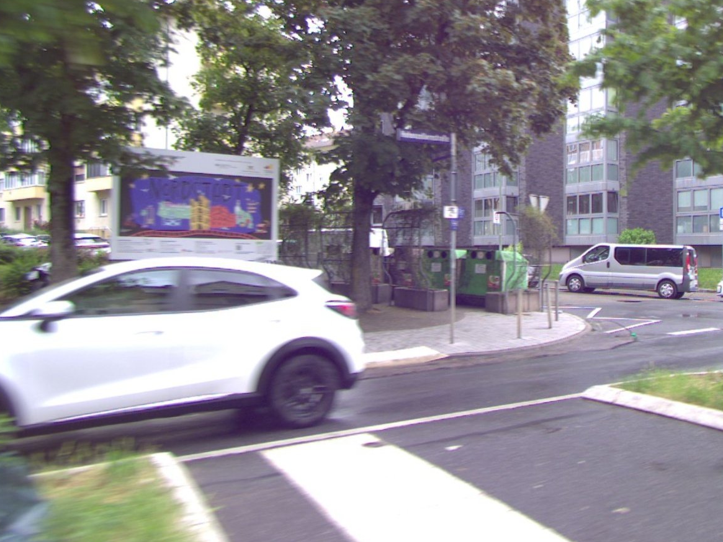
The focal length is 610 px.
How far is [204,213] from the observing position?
1238 centimetres

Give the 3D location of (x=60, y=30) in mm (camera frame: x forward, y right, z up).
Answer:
(3082, -1398, 1093)

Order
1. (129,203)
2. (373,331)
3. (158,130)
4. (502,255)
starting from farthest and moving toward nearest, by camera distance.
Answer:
(158,130) > (502,255) > (129,203) > (373,331)

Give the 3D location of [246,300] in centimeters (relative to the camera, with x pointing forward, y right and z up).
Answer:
(567, -100, -25)

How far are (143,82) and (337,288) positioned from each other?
539 centimetres

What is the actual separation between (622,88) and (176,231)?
889 centimetres

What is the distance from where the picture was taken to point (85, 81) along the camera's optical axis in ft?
33.6

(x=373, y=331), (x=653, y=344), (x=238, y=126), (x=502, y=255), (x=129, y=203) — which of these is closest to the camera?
(x=373, y=331)

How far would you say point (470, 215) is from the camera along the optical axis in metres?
35.6

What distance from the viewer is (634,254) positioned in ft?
71.3

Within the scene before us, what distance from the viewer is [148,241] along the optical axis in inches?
474

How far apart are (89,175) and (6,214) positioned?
19.8 metres

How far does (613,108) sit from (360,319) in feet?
10.6

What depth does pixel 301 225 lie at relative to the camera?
59.4 ft

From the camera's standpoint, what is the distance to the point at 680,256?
20.6 metres

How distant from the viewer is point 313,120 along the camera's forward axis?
36.4 ft

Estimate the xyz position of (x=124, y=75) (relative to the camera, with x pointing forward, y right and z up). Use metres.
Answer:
(9.57, -3.46, 2.79)

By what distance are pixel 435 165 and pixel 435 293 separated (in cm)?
333

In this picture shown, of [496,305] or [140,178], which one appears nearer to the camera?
[140,178]

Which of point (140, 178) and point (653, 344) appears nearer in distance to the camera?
point (653, 344)

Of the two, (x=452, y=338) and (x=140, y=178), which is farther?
(x=140, y=178)

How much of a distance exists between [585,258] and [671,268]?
3.23 meters

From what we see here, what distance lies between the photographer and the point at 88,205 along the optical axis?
56.2m
